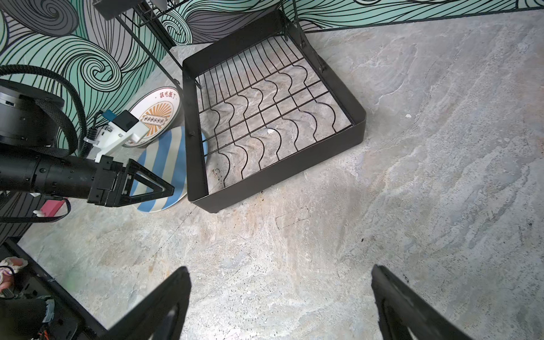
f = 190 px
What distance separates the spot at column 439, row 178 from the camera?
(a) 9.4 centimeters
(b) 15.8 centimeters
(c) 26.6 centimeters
c
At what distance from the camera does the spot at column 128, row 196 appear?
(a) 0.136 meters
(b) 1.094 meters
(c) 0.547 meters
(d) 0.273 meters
d
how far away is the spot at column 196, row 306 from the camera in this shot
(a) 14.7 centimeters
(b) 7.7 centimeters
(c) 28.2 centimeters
c
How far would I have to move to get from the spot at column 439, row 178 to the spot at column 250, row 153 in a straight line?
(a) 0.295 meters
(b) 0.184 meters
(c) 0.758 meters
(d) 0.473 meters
a
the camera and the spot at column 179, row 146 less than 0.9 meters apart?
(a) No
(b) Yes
b
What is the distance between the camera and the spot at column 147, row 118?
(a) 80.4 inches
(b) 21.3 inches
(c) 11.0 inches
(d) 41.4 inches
b
